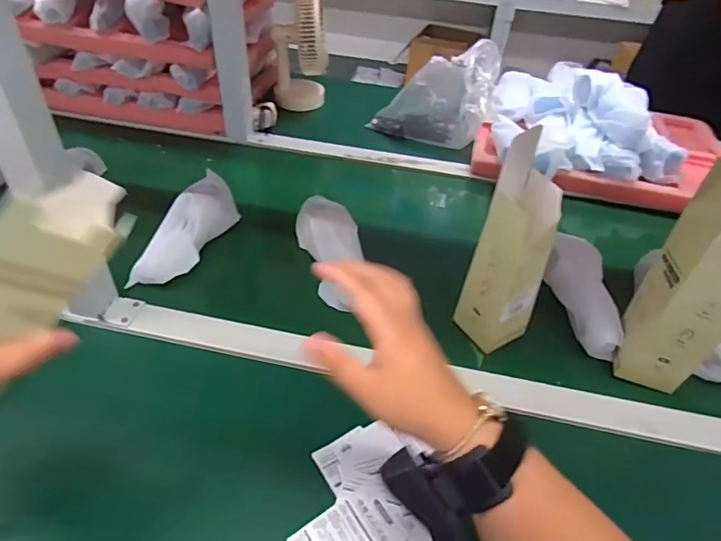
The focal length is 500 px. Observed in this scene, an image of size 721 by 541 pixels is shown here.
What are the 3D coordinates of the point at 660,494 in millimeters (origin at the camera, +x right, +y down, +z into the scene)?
(356, 266, 591)

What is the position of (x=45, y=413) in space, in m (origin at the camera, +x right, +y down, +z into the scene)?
(-0.321, 0.146, 0.507)

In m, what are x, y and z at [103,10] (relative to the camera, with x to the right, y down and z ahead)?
(-0.425, -0.431, 0.823)

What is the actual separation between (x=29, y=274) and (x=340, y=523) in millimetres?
295

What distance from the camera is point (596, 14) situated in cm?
236.6

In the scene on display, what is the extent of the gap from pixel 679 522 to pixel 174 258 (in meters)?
0.66

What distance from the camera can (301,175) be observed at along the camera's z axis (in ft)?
3.67

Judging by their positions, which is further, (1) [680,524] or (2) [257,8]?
(2) [257,8]

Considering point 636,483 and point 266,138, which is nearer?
point 636,483

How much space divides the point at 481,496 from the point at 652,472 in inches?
16.69

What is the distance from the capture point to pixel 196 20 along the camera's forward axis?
0.78 meters

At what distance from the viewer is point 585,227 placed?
95.4 centimetres

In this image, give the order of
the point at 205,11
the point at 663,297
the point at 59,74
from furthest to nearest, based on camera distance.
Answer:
the point at 59,74 > the point at 205,11 > the point at 663,297

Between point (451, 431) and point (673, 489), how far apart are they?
1.426 feet

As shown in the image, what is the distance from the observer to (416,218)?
1056mm

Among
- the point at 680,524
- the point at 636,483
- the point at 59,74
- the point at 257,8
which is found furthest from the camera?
the point at 257,8

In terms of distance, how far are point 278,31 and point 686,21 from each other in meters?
0.85

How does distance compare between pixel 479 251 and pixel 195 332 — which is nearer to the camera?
pixel 479 251

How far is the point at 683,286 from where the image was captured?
47.0 cm

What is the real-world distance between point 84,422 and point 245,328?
194 millimetres

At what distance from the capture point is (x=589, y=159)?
824mm

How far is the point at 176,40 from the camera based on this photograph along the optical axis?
829 mm

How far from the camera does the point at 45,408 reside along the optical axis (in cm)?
50.8
